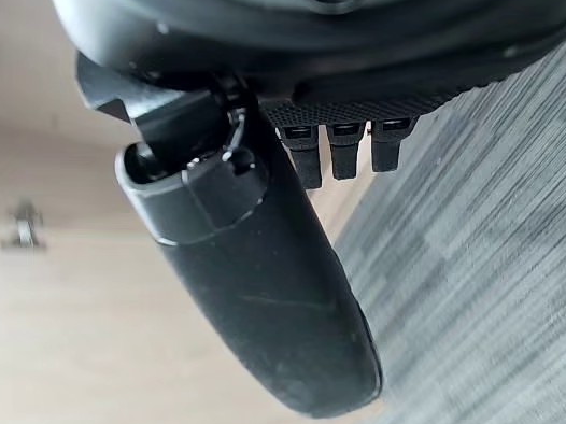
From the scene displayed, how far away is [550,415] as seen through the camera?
52.3 cm

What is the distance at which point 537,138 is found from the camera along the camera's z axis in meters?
0.586

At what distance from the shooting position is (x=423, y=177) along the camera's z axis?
771 mm

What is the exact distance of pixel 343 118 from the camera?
0.081 metres

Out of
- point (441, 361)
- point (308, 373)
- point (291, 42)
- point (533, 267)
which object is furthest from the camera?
point (441, 361)

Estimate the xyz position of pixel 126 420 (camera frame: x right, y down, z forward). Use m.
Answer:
(-0.232, 0.309, 0.505)

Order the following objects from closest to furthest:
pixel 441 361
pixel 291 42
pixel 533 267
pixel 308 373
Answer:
pixel 291 42, pixel 308 373, pixel 533 267, pixel 441 361

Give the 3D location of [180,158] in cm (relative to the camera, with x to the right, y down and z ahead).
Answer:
(-2.0, -1.0, 6.4)

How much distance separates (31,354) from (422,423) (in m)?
0.738

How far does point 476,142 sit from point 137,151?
0.767 meters

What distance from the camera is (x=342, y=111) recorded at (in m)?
0.075

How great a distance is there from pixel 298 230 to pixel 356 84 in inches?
1.27

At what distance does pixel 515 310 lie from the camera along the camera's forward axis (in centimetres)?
58.3

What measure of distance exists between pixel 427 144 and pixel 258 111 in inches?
31.80

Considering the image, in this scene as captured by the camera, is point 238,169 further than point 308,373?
No

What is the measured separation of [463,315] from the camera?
2.156 ft

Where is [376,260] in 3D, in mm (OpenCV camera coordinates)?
(248, 130, 858)

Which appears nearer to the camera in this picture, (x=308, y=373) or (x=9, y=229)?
(x=308, y=373)

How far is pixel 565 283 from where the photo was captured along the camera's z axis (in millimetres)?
528

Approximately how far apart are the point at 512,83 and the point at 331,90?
30.15 inches

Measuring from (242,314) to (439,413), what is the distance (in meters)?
0.791

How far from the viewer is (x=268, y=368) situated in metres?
0.086

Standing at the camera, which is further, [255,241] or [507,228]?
[507,228]
